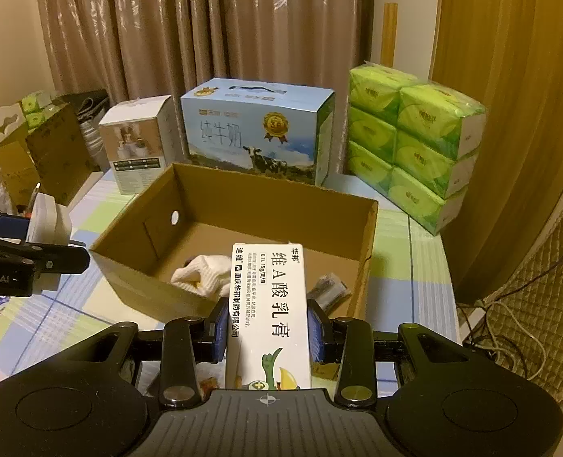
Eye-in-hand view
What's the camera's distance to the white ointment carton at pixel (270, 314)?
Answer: About 12.9 cm from the camera.
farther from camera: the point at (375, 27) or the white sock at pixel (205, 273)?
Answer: The point at (375, 27) is more distant.
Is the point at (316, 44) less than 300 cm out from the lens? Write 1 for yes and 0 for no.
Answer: 1
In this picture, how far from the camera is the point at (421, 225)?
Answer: It's about 55.2 cm away.
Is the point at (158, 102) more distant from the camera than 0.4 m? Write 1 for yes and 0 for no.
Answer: 1
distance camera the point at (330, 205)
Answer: Close to 43.1 cm.
